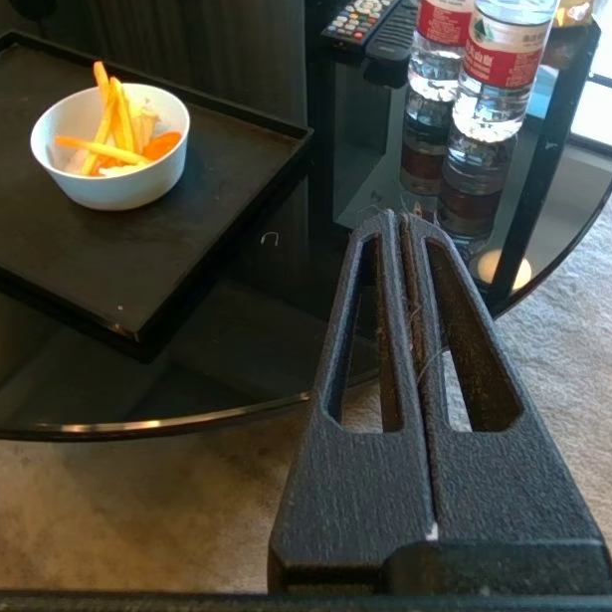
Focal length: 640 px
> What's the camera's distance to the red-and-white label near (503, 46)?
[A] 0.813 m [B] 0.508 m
[B]
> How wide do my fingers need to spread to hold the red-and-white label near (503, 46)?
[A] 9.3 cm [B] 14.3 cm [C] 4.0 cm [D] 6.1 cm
[D]
